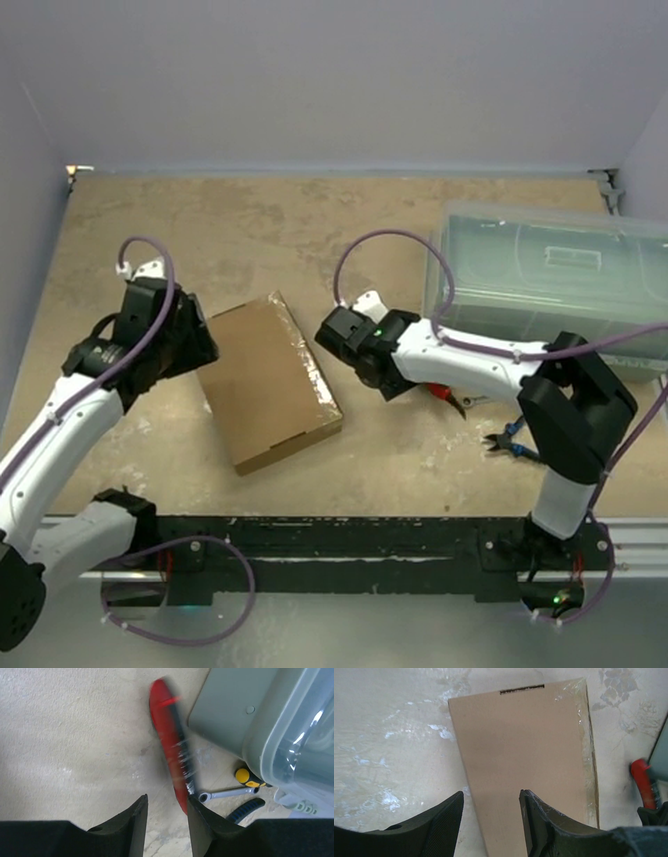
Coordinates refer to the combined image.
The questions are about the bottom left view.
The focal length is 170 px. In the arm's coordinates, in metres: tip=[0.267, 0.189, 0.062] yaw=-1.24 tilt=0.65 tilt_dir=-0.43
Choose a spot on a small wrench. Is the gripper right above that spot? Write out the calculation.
Small wrench: pixel (226, 793)
Spot straight below the gripper: (147, 774)
Gap right in the picture ≈ 0.126 m
Gap up in the picture ≈ -0.057 m
Picture right, in the arm's axes = (cos(yaw), sin(yaw)) = (cos(-1.24), sin(-1.24)) = (0.325, -0.946)
Picture up, in the arm's axes = (-sin(yaw), cos(yaw)) = (0.946, 0.325)
Move = gap right × picture right + gap up × picture up = 0.126 × (0.325, -0.946) + (-0.057) × (0.946, 0.325) = (-0.013, -0.138) m
Goal = tip + move = (0.267, 0.189) + (-0.013, -0.138) = (0.254, 0.051) m
Length of the move = √((-0.013)² + (-0.138)²) = 0.139 m
Lined up (within 0.02 m)? 0.139 ≥ 0.02, so no
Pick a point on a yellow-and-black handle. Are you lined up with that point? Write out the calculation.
Yellow-and-black handle: pixel (248, 777)
Spot straight below the gripper: (147, 774)
Gap right in the picture ≈ 0.141 m
Gap up in the picture ≈ -0.025 m
Picture right, in the arm's axes = (cos(yaw), sin(yaw)) = (cos(-1.24), sin(-1.24)) = (0.325, -0.946)
Picture up, in the arm's axes = (-sin(yaw), cos(yaw)) = (0.946, 0.325)
Move = gap right × picture right + gap up × picture up = 0.141 × (0.325, -0.946) + (-0.025) × (0.946, 0.325) = (0.022, -0.142) m
Goal = tip + move = (0.267, 0.189) + (0.022, -0.142) = (0.289, 0.047) m
Length of the move = √(0.022² + (-0.142)²) = 0.144 m
Lined up (within 0.02 m)? 0.144 ≥ 0.02, so no
